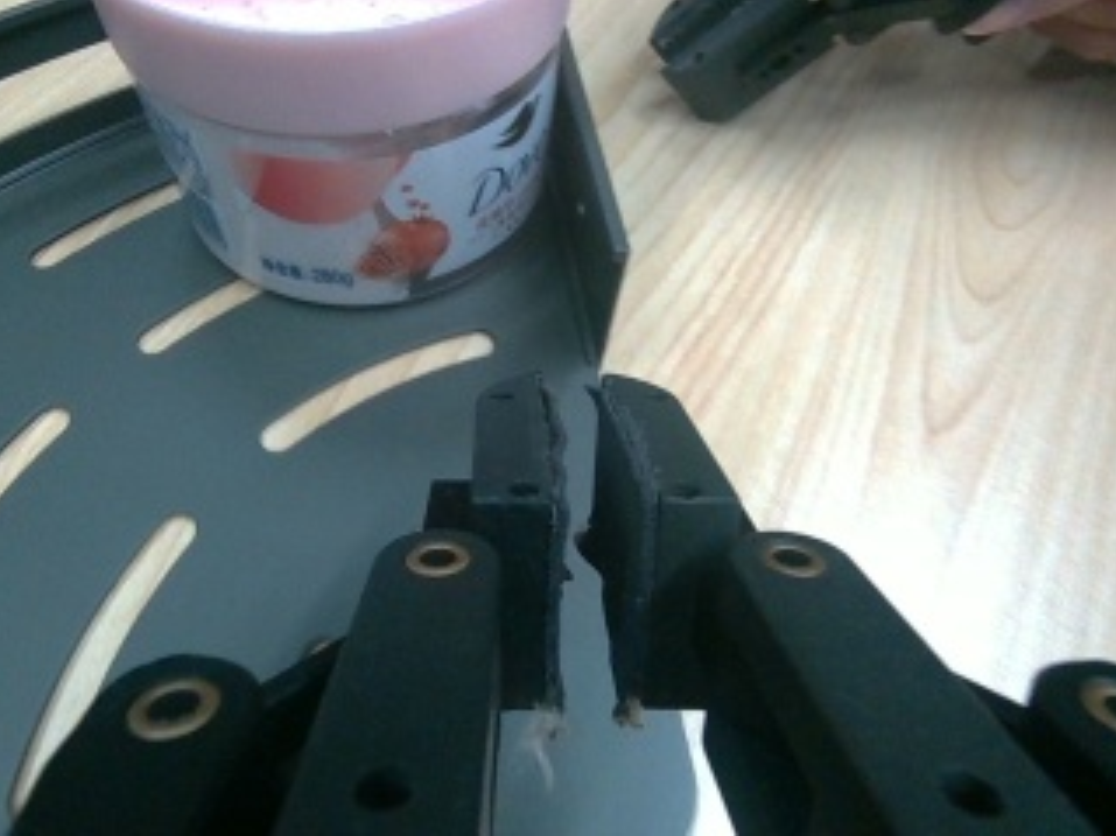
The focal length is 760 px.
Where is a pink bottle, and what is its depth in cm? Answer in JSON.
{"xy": [348, 110], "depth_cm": 13.2}
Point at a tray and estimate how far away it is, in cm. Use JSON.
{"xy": [50, 452], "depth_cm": 15.9}
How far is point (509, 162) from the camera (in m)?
0.16
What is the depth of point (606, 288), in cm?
15.4
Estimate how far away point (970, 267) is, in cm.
19.7
